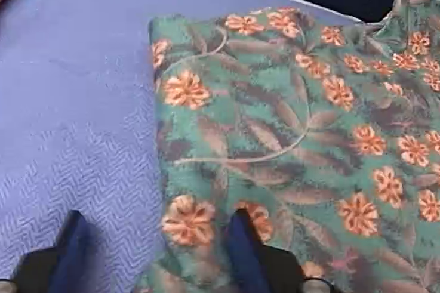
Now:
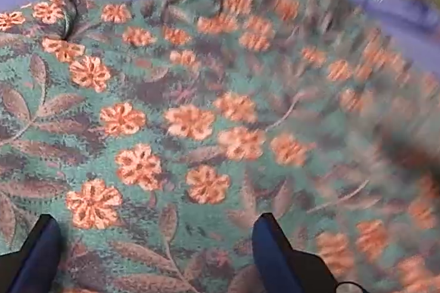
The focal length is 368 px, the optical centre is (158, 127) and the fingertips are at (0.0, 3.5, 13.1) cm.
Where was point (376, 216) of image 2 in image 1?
out of view
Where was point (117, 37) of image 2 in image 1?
[341, 60]
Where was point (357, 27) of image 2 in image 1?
out of view
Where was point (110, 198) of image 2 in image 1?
[370, 211]
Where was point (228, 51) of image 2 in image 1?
[422, 88]
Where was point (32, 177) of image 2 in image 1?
[309, 185]
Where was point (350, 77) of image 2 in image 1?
out of view
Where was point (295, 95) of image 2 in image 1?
out of view
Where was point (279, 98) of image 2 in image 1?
out of view
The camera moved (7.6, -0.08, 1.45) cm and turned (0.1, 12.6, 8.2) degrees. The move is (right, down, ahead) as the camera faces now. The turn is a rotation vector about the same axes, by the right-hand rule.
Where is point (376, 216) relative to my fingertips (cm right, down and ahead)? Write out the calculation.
Match in image 1: out of view, so can't triangulate
Estimated depth ≈ 14.0 cm
Right of the camera ≈ 9.8 cm
Down from the camera ≈ 4.0 cm
From the fingertips = (right, down, depth) - fingertips = (9.8, 4.0, 14.0) - (0.0, 3.5, 13.1) = (9.8, 0.5, 0.9) cm
Would closing now pinch that exact spot? no
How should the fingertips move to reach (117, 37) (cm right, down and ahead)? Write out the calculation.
Match in image 1: (341, 60)
Lens distortion: too large to triangulate
Estimated depth ≈ 19.1 cm
Right of the camera = (x - centre x) * depth / focal length = (117 - 158) * 19.1 / 368 = -2.1 cm
Down from the camera = (y - centre y) * depth / focal length = (37 - 127) * 19.1 / 368 = -4.7 cm
From the fingertips = (right, down, depth) - fingertips = (-2.1, -4.7, 19.1) - (0.0, 3.5, 13.1) = (-2.1, -8.2, 6.0) cm
Would closing now pinch that exact spot? no
